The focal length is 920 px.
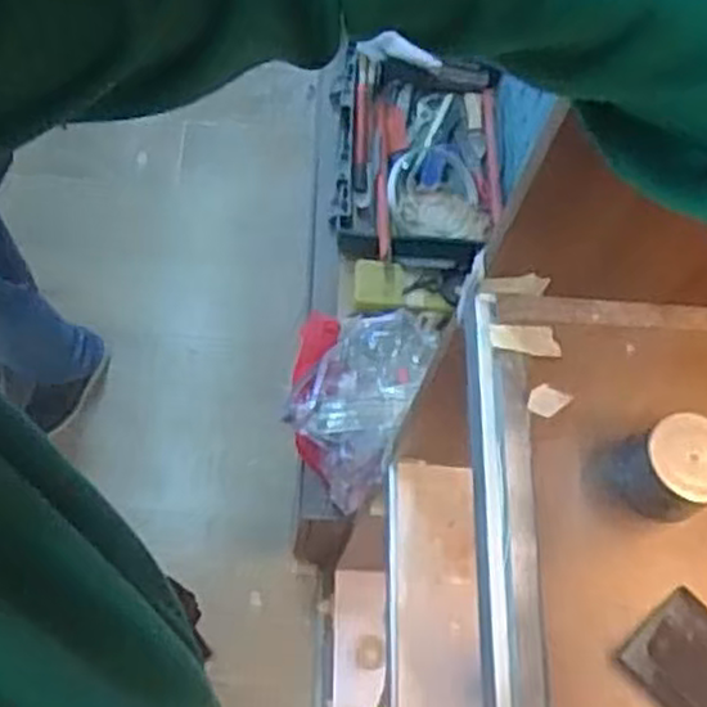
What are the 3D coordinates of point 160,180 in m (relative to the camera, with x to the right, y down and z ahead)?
(-0.534, -0.476, 2.482)

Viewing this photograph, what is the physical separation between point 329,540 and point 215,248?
2.865 ft

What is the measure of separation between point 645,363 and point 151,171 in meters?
2.00

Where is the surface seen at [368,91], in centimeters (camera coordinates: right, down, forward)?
(3.2, -56.6, 195.8)

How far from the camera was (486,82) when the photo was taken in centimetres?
198.4

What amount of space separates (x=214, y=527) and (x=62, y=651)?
1.72 metres

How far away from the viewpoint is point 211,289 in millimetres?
2337

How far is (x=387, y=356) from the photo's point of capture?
1.70 metres

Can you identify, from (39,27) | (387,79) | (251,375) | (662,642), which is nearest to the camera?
(39,27)

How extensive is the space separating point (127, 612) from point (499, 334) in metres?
0.40

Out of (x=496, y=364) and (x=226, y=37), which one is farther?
(x=496, y=364)

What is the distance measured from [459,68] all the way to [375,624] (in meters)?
1.17

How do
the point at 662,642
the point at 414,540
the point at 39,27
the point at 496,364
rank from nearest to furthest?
the point at 39,27 → the point at 662,642 → the point at 496,364 → the point at 414,540

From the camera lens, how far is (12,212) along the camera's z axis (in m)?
2.28

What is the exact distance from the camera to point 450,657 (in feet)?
3.67

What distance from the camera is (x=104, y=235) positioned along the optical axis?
2358 mm

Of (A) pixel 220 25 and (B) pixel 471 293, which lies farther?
(B) pixel 471 293

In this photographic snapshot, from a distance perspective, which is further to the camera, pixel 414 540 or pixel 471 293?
pixel 414 540

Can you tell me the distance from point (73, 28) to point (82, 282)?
2.15 m

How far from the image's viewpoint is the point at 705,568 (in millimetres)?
675

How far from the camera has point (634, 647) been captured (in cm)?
63.5

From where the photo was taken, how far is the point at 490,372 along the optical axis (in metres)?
0.71

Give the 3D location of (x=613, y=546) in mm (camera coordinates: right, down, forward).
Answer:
(184, 136, 676)
